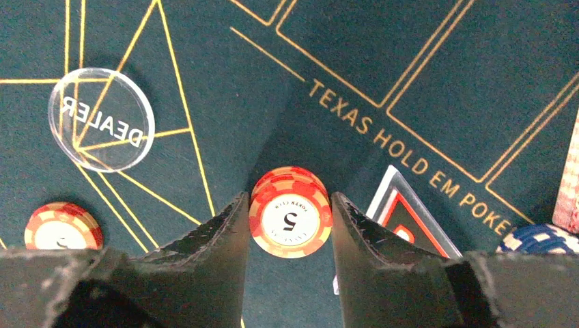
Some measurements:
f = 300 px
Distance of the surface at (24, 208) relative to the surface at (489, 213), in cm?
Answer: 24.7 cm
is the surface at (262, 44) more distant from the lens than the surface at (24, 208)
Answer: No
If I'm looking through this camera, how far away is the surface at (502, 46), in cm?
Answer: 12.9 cm
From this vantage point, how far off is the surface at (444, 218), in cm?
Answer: 15.0 cm
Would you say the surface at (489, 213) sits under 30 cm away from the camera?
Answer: Yes
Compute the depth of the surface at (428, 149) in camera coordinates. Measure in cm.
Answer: 14.2 cm
